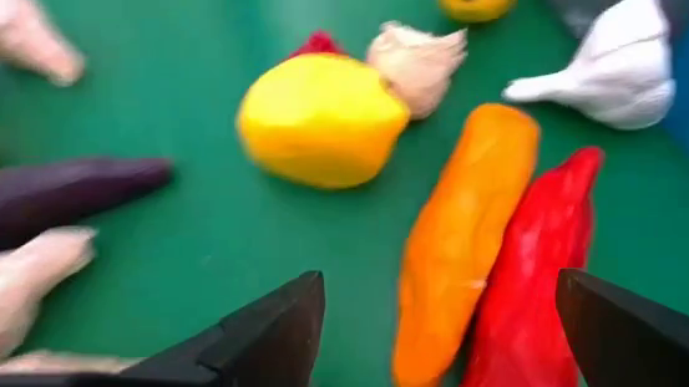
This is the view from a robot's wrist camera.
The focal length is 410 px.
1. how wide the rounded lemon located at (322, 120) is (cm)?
6 cm
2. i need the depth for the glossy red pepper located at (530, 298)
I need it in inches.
5 in
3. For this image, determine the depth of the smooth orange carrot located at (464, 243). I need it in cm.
15 cm
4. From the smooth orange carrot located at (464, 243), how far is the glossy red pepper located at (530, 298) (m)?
0.03 m
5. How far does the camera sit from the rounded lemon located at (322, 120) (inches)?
6 in
